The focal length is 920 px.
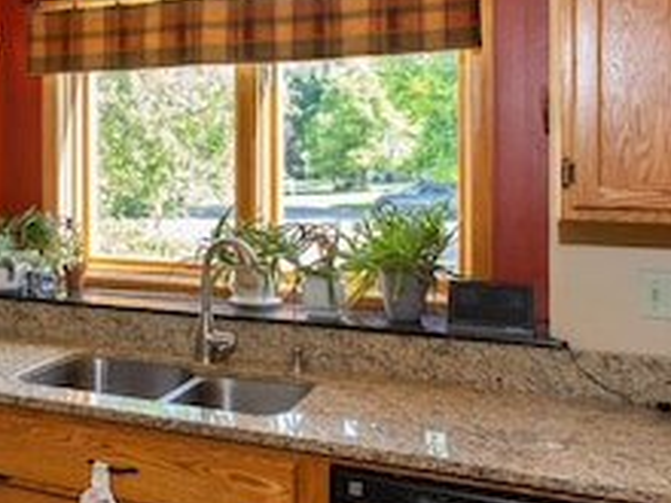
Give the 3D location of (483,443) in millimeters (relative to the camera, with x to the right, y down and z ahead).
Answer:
(275, 386, 2000)

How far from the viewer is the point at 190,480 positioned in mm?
2060

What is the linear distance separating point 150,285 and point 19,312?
0.46 meters

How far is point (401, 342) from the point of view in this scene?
254 centimetres

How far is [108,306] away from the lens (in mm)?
2776

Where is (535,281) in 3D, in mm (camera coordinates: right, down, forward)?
(516, 82, 2772)

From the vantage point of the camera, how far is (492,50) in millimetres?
2761

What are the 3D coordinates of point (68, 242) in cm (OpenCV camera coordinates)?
(-92, -3, 306)

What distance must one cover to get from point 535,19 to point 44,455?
5.75 ft

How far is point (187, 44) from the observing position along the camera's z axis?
2917 mm

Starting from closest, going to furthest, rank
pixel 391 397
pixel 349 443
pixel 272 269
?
1. pixel 349 443
2. pixel 391 397
3. pixel 272 269

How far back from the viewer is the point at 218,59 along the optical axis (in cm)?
288

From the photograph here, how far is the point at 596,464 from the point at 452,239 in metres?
1.05

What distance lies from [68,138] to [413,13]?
1.25 metres

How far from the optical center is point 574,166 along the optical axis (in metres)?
2.19

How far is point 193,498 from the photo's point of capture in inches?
81.1

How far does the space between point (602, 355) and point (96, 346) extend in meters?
1.38

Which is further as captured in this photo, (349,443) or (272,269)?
(272,269)

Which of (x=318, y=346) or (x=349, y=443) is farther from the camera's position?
(x=318, y=346)

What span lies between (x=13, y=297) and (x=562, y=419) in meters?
1.67

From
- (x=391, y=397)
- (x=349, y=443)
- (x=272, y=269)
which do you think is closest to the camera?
(x=349, y=443)

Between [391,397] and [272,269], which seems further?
[272,269]

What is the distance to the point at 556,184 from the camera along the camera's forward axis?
2.25 metres
